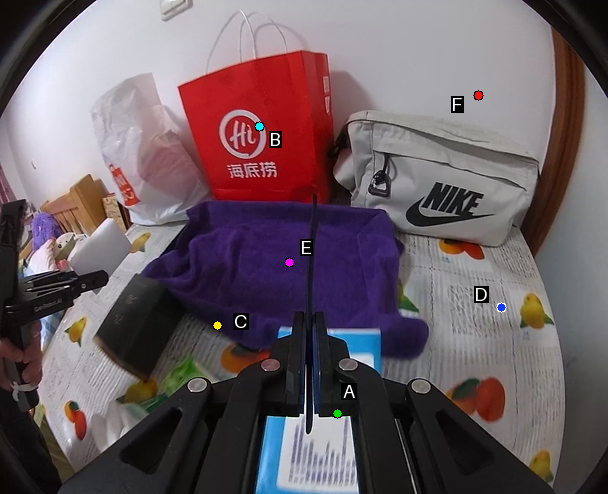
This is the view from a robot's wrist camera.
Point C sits 9.8 inches from the camera.
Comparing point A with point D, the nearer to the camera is point A.
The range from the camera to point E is 12.9 inches.
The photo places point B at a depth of 11.9 inches.
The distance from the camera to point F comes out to 10.3 inches.
